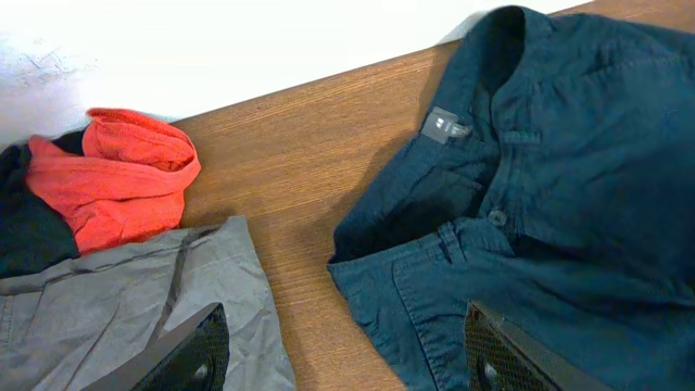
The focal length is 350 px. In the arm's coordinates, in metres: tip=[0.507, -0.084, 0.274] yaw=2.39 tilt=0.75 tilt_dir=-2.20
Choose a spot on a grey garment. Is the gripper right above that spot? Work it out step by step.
Grey garment: at (85, 311)
Spot straight below the gripper: (376, 306)
Offset right in the image ≈ -0.286 m
Offset up in the image ≈ -0.007 m
Image right, in the arm's axes = (cos(yaw), sin(yaw)) = (cos(2.39), sin(2.39)) = (-0.731, 0.683)
Image up, in the arm's axes = (-sin(yaw), cos(yaw)) = (-0.683, -0.731)
Move = offset right × image right + offset up × image up = -0.286 × (-0.731, 0.683) + (-0.007) × (-0.683, -0.731) = (0.214, -0.190) m
New position = tip + move = (0.507, -0.084) + (0.214, -0.190) = (0.721, -0.274) m
Length of the move = √(0.214² + (-0.190)²) = 0.286 m
Lined up (within 0.02 m)? 0.286 ≥ 0.02, so no
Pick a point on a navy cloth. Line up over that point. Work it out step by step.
Navy cloth: at (527, 217)
Spot straight below the gripper: (376, 306)
Offset right in the image ≈ 0.151 m
Offset up in the image ≈ 0.084 m
Image right, in the arm's axes = (cos(yaw), sin(yaw)) = (cos(2.39), sin(2.39)) = (-0.731, 0.683)
Image up, in the arm's axes = (-sin(yaw), cos(yaw)) = (-0.683, -0.731)
Move = offset right × image right + offset up × image up = 0.151 × (-0.731, 0.683) + 0.084 × (-0.683, -0.731) = (-0.168, 0.042) m
New position = tip + move = (0.507, -0.084) + (-0.168, 0.042) = (0.339, -0.042) m
Length of the move = √((-0.168)² + 0.042²) = 0.173 m
Lined up to begin with (within 0.02 m)? 0.173 ≥ 0.02, so no
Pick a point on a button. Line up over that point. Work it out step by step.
Button: at (497, 217)
Spot straight below the gripper: (376, 306)
Offset right in the image ≈ 0.122 m
Offset up in the image ≈ 0.084 m
Image right, in the arm's axes = (cos(yaw), sin(yaw)) = (cos(2.39), sin(2.39)) = (-0.731, 0.683)
Image up, in the arm's axes = (-sin(yaw), cos(yaw)) = (-0.683, -0.731)
Move = offset right × image right + offset up × image up = 0.122 × (-0.731, 0.683) + 0.084 × (-0.683, -0.731) = (-0.147, 0.022) m
New position = tip + move = (0.507, -0.084) + (-0.147, 0.022) = (0.360, -0.062) m
Length of the move = √((-0.147)² + 0.022²) = 0.149 m
Lined up to begin with (within 0.02 m)? 0.149 ≥ 0.02, so no
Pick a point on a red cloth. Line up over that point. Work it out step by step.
Red cloth: at (112, 189)
Spot straight below the gripper: (376, 306)
Offset right in the image ≈ -0.292 m
Offset up in the image ≈ 0.122 m
Image right, in the arm's axes = (cos(yaw), sin(yaw)) = (cos(2.39), sin(2.39)) = (-0.731, 0.683)
Image up, in the arm's axes = (-sin(yaw), cos(yaw)) = (-0.683, -0.731)
Move = offset right × image right + offset up × image up = -0.292 × (-0.731, 0.683) + 0.122 × (-0.683, -0.731) = (0.130, -0.289) m
New position = tip + move = (0.507, -0.084) + (0.130, -0.289) = (0.637, -0.373) m
Length of the move = √(0.130² + (-0.289)²) = 0.317 m
Lined up to begin with (within 0.02 m)? 0.317 ≥ 0.02, so no
